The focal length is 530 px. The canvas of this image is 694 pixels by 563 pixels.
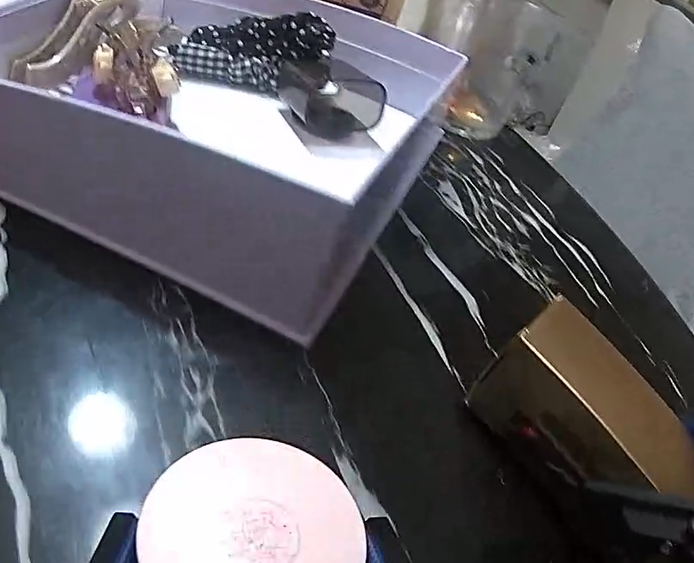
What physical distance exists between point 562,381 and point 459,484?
4.7 cm

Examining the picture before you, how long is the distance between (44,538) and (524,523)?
147 millimetres

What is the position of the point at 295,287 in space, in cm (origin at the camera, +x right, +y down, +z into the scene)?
(-1.6, 0.2, 16.5)

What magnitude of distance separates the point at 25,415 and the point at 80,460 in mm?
23

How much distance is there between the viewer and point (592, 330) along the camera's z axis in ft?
0.56

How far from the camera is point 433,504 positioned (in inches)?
5.93

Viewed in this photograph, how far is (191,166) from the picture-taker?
0.15m

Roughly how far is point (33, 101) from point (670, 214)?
0.83 m

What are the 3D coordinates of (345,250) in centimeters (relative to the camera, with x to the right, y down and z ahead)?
(0.0, -1.0, 16.7)

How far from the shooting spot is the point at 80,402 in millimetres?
138

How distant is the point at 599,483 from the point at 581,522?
21mm

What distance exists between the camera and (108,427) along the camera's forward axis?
0.445ft

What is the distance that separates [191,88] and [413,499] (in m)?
0.25

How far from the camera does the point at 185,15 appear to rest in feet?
1.13

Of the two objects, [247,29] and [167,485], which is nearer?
[167,485]

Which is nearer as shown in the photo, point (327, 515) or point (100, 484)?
point (327, 515)

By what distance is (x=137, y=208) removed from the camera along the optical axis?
6.63 inches

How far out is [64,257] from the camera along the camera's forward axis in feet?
0.58

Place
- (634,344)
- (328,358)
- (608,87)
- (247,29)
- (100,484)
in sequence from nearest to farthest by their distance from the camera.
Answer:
(100,484), (328,358), (634,344), (247,29), (608,87)

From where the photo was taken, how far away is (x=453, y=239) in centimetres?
25.5

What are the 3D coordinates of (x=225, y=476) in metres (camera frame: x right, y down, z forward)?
(-0.025, 0.041, 0.104)

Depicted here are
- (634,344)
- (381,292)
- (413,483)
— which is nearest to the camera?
(413,483)

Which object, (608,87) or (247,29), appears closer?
(247,29)
